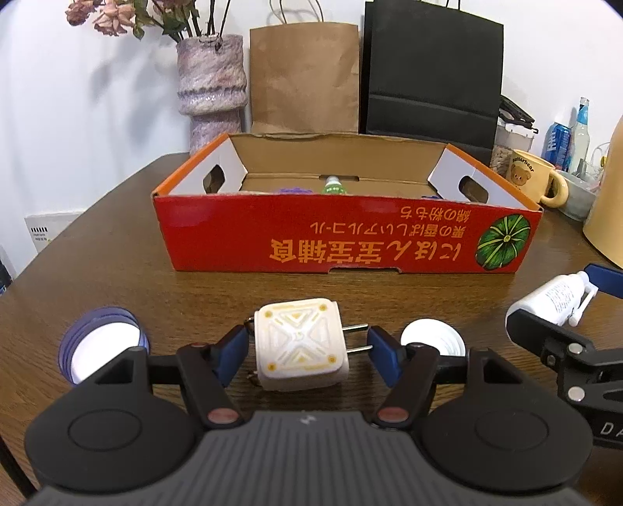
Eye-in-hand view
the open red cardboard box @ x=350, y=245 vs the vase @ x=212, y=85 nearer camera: the open red cardboard box
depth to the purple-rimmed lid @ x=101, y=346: 6.0 inches
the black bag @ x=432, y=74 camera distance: 15.2 inches
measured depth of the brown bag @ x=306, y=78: 17.6 inches
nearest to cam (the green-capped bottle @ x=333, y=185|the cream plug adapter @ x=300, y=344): the cream plug adapter
